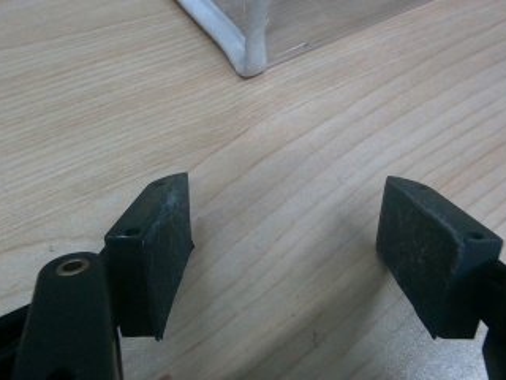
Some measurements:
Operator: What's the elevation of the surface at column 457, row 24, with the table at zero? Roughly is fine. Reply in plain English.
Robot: The surface at column 457, row 24 is 0 mm above the table.
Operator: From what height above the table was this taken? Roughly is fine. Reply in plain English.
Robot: The lens's height over the table is 103 mm.
